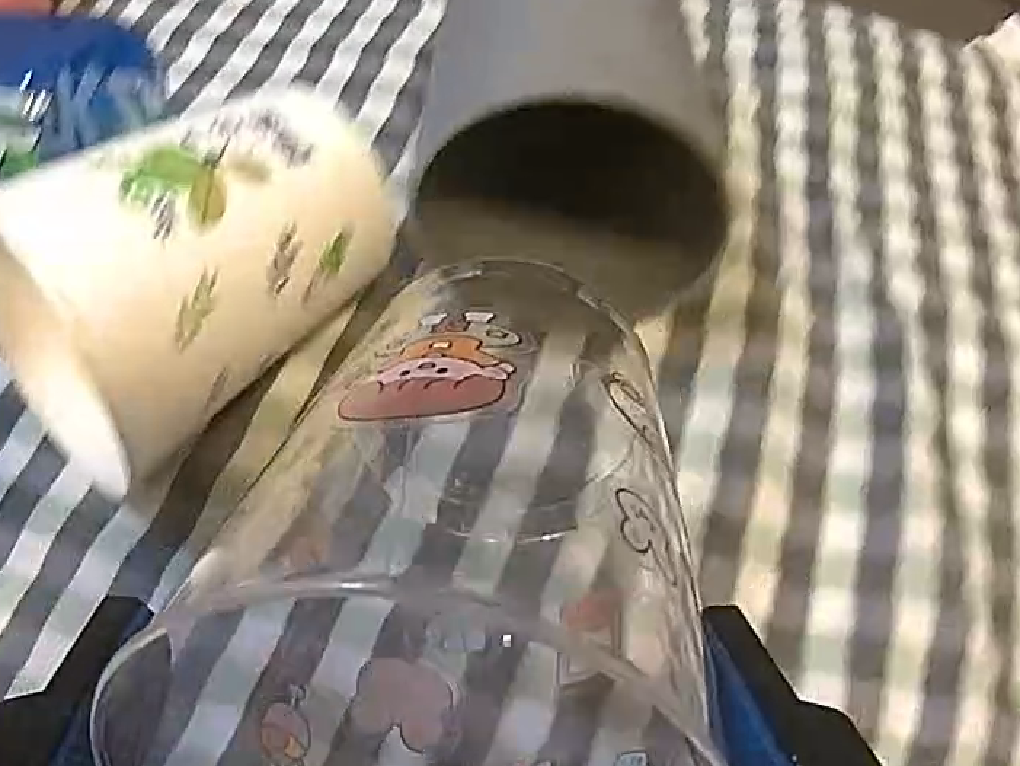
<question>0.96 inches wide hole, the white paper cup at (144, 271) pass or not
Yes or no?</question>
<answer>No.</answer>
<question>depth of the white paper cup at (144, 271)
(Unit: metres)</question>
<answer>0.153 metres.</answer>
